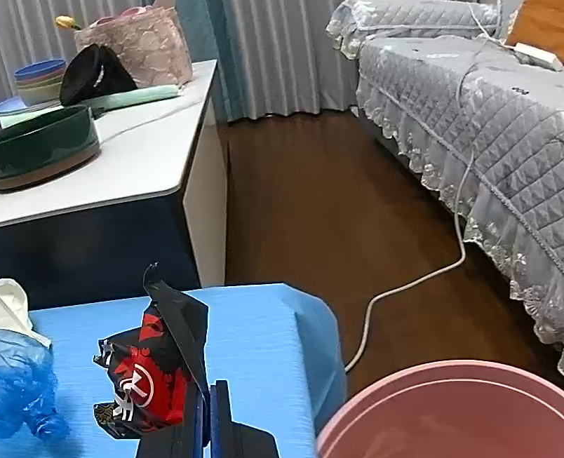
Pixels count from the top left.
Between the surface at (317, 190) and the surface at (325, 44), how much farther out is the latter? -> Around 0.683 metres
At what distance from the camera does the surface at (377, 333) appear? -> Around 0.770 metres
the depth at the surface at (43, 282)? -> Around 0.358 metres
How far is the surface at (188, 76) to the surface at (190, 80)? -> Around 0.021 metres
